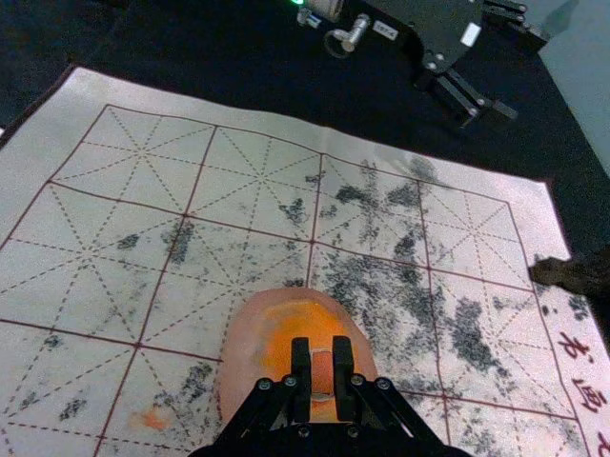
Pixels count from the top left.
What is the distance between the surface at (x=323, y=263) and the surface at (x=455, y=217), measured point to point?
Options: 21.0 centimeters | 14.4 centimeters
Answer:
14.4 centimeters
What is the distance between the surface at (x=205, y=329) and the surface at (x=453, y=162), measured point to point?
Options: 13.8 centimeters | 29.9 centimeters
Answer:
29.9 centimeters
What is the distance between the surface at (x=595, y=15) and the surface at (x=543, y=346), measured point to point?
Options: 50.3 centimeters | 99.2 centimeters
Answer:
50.3 centimeters
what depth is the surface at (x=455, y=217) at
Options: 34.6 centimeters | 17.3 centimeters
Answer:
34.6 centimeters
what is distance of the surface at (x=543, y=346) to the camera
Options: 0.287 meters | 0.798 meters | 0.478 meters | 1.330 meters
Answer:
0.287 meters
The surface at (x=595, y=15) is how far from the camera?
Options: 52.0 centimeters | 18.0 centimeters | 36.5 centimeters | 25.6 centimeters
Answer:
52.0 centimeters
